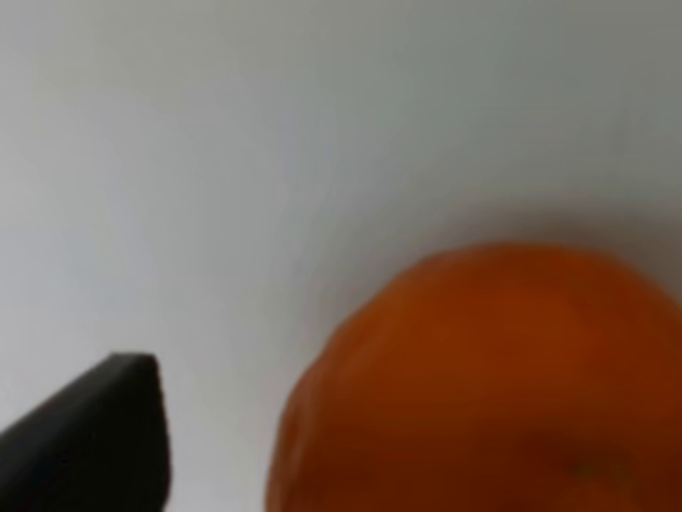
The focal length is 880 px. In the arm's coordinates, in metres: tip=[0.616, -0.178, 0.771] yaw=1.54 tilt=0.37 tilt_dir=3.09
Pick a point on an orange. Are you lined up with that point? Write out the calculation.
Orange: pixel (514, 395)
Where the gripper would land: (501, 392)
Error right in the image ≈ 0.002 m
Error up in the image ≈ 0.001 m
Image right, in the arm's axes = (cos(yaw), sin(yaw)) = (cos(1.54), sin(1.54)) = (0.031, 1.000)
Image up, in the arm's axes = (-sin(yaw), cos(yaw)) = (-1.000, 0.031)
Move = error right · image right + error up · image up = 0.002 · (0.031, 1.000) + 0.001 · (-1.000, 0.031) = (-0.001, 0.002) m
New position = tip + move = (0.616, -0.178) + (-0.001, 0.002) = (0.615, -0.176) m
Length of the move = √((-0.001)² + 0.002²) = 0.002 m
Lined up (within 0.02 m)? 0.002 < 0.02, so yes
